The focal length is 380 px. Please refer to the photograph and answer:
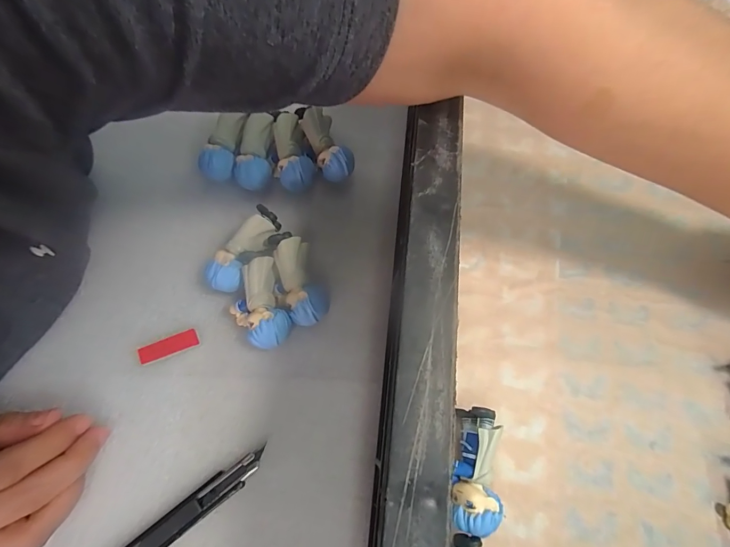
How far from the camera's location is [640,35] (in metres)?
0.128

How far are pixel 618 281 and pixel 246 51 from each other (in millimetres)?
279

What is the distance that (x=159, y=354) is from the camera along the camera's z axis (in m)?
0.245

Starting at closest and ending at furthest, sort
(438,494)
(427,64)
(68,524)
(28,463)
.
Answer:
(438,494)
(427,64)
(28,463)
(68,524)

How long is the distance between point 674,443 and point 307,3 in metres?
0.306

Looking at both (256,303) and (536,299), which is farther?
(536,299)

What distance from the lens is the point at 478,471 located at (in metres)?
0.204

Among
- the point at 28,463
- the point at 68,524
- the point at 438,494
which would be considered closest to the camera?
the point at 438,494

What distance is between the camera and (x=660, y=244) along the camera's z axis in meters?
0.289

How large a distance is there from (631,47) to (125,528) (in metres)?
0.331

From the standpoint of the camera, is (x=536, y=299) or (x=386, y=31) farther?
(x=536, y=299)

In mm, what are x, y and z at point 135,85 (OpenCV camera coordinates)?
(-79, -65, 130)

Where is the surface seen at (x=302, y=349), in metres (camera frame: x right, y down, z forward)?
(-0.042, 0.051, 0.256)

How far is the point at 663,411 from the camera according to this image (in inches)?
9.58

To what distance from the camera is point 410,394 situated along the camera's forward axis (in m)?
0.128

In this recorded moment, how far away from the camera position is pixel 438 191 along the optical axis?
15.6 cm

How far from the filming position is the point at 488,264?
27.4 cm

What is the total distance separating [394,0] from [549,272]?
0.218 m

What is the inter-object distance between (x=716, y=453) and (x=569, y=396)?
9.3 centimetres

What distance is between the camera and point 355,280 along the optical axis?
276 mm

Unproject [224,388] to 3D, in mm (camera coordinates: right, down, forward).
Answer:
(-92, 75, 248)

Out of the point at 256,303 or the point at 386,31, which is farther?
the point at 256,303

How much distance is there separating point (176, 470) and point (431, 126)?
0.239 m
